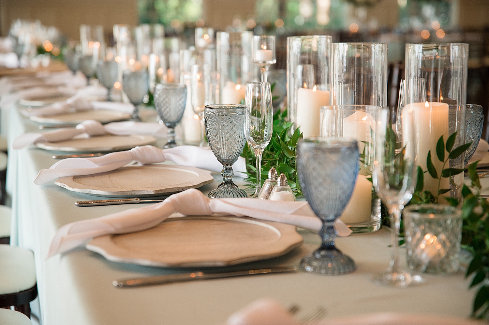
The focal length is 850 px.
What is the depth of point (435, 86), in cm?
136.2
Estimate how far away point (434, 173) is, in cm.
128.9
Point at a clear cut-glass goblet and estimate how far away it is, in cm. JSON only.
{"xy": [328, 196], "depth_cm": 108.8}
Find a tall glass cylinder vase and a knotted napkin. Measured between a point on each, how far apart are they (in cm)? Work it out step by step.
Tall glass cylinder vase: at (438, 107), depth ≈ 131.8 cm
Knotted napkin: at (187, 208), depth ≈ 129.0 cm
Difference in the image plane ≈ 41.9 cm
Depth difference = 131.8 - 129.0 = 2.8 cm
Total distance = √(difference in the image plane² + depth difference²) = √(41.9² + 2.8²) = 42.0 cm
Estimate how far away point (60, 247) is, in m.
1.17
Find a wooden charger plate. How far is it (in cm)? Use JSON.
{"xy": [199, 242], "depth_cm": 117.7}
